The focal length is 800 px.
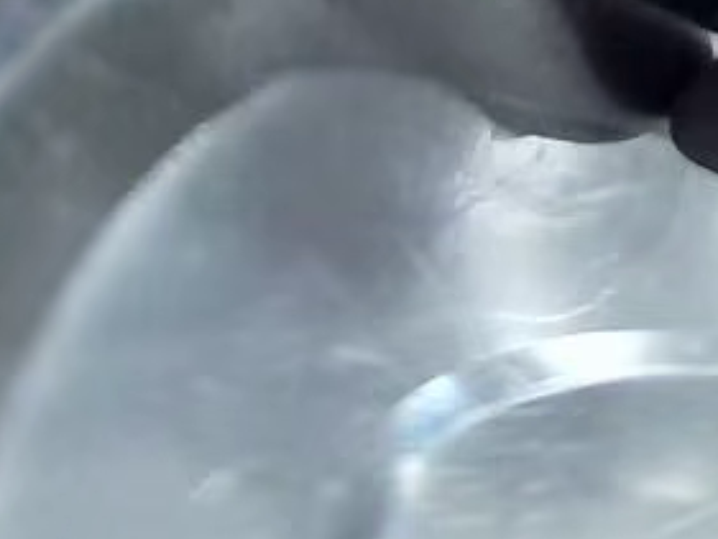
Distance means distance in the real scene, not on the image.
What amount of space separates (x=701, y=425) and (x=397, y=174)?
0.07 metres

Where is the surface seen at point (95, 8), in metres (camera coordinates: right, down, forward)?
(-0.028, -0.029, 0.091)

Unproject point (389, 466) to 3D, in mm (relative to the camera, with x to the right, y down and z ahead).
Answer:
(5, 29, 119)

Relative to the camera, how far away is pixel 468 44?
104 millimetres

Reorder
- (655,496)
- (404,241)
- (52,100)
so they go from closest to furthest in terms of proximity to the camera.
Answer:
(52,100)
(404,241)
(655,496)

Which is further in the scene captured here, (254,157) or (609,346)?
(609,346)

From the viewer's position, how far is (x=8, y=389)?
98 mm

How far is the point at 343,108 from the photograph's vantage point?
0.344ft

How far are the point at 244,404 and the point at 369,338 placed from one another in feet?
0.06

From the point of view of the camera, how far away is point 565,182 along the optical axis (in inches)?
4.60

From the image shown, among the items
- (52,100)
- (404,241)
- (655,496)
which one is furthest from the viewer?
(655,496)

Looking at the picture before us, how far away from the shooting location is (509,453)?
12.4 cm

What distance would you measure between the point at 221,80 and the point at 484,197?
0.04m

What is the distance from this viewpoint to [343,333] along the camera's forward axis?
0.11 meters

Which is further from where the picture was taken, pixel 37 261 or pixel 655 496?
pixel 655 496

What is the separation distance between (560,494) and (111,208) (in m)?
0.08

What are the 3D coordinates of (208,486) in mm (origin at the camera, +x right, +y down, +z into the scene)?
(-19, 28, 108)

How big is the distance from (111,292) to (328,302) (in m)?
0.03

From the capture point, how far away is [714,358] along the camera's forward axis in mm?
133

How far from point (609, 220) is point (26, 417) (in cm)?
8.3

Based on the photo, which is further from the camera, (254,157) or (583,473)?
(583,473)

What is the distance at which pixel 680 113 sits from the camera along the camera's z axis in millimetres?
103

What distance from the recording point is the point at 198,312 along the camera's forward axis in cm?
10.6
